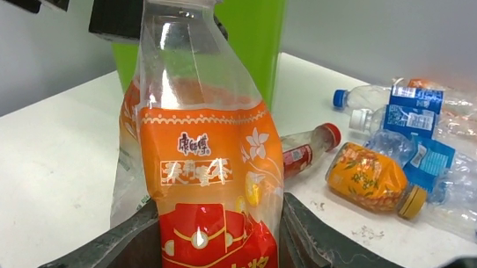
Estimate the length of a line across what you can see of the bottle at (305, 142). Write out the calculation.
True size ~ 4.8 cm
Endpoints: (301, 132), (315, 162)
Size in the image = sqrt((315 - 301)**2 + (162 - 132)**2) = 33 px
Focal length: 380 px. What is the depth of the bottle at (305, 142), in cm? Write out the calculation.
Distance = focal length * true size / size in the image = 380 * 4.8 / 33 = 55.3 cm
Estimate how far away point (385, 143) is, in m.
0.53
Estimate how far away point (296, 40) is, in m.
0.83
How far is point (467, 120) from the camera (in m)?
0.55
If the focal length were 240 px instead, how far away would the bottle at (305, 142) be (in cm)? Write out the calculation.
Distance = focal length * true size / size in the image = 240 * 4.8 / 33 = 34.9 cm
